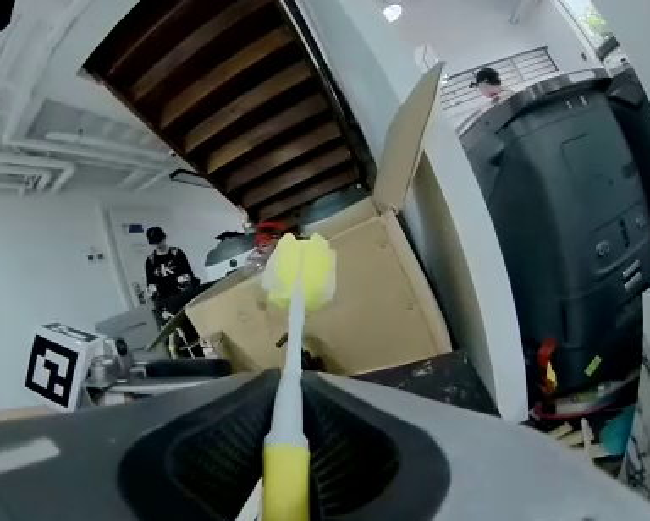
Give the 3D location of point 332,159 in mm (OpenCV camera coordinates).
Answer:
(80, -890, 2162)

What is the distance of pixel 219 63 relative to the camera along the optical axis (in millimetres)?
1315

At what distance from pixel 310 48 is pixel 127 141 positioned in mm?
1952

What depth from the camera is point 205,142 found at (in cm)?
173.1

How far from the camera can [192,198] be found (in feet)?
11.13

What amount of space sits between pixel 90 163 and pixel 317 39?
7.527 feet

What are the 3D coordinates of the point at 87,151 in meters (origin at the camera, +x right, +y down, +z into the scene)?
(-1.971, -0.910, 1.481)

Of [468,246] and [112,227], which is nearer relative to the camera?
[468,246]

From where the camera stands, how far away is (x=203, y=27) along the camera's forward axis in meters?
1.08

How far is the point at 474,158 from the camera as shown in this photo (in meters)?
0.73

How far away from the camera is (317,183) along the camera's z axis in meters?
2.43

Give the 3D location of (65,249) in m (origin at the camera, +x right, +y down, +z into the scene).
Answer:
(-2.334, -0.069, 1.619)

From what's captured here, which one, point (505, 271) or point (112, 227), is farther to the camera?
point (112, 227)

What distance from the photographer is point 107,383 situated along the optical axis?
6.11 inches

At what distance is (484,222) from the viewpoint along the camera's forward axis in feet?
1.92

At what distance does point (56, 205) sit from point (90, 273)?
745 millimetres

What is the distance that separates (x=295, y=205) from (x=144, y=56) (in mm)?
1807

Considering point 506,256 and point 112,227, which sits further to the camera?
point 112,227

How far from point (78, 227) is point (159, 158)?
1.11 meters

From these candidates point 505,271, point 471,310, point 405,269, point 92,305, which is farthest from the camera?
point 92,305

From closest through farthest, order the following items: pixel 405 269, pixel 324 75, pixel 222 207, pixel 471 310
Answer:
pixel 405 269
pixel 471 310
pixel 324 75
pixel 222 207

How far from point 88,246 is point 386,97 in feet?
9.07

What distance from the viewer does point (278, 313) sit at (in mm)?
489
